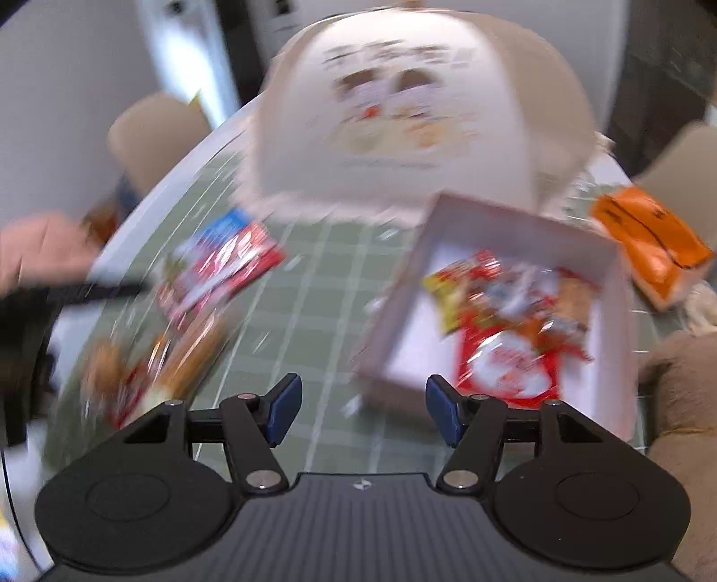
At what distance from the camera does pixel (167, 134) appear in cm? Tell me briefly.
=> The depth of pixel (167, 134) is 84.0 centimetres.
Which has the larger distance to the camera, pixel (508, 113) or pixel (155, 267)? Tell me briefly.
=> Comparing how far pixel (508, 113) and pixel (155, 267) are from the camera, the farther is pixel (155, 267).
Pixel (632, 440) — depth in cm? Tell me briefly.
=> Relative to the camera, pixel (632, 440) sits at a depth of 19.4 centimetres.
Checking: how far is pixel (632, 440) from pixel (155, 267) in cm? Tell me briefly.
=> The real-world distance between pixel (632, 440) and pixel (155, 267) is approximately 56.1 centimetres.
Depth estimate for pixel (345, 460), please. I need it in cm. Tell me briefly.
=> Pixel (345, 460) lies at roughly 22.5 centimetres from the camera.
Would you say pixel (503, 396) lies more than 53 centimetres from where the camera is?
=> No
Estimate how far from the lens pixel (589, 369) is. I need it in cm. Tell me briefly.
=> From where the picture was taken, pixel (589, 369) is about 23.5 centimetres away.
